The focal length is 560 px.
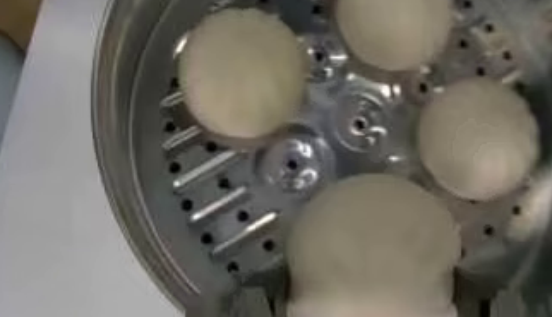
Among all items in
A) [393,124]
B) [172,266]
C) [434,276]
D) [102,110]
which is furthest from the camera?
[393,124]

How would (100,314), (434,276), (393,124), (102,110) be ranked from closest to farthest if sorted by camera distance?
(434,276) → (102,110) → (393,124) → (100,314)

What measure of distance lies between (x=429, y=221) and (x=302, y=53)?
0.480ft

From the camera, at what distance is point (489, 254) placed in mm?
331

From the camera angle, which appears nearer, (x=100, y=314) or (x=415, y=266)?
(x=415, y=266)

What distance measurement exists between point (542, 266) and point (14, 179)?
15.87 inches

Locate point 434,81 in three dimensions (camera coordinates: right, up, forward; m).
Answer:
(0.104, 0.051, 0.358)

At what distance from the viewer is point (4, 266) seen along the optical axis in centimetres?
46.7

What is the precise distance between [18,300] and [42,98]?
16.4cm

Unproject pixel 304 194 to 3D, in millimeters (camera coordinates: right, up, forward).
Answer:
(18, -22, 345)

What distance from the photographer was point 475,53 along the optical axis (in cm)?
36.0

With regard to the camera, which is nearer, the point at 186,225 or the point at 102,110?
the point at 102,110

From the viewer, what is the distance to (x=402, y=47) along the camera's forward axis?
1.112 feet

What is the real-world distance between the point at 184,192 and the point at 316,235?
12.7 cm

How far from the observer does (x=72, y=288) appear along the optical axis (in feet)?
1.531

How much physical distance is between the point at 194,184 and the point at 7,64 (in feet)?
2.657

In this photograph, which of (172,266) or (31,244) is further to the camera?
(31,244)

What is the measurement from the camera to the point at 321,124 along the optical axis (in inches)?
13.88

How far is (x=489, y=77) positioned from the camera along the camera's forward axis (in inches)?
14.05

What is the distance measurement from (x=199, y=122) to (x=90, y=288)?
20.2 cm

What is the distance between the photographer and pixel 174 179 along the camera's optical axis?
0.340 m

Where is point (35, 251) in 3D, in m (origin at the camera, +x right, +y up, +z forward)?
(-0.188, -0.073, 0.470)

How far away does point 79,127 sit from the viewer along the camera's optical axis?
0.491m
